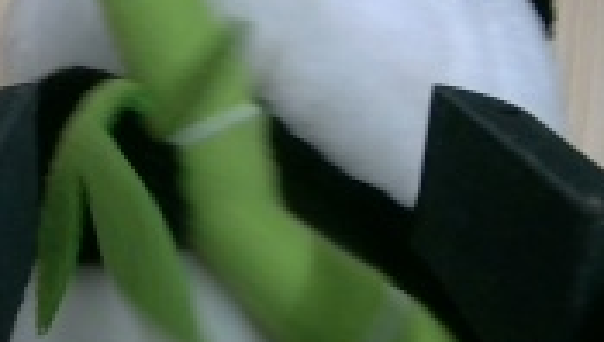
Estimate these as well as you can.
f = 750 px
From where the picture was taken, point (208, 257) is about 12 cm away.
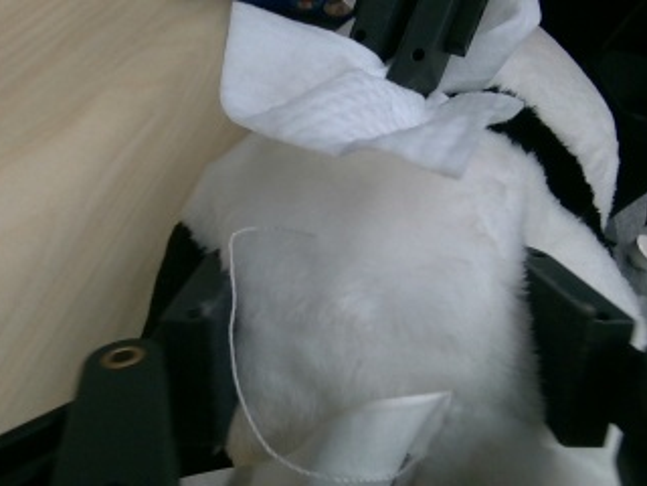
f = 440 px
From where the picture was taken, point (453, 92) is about 12 cm away.
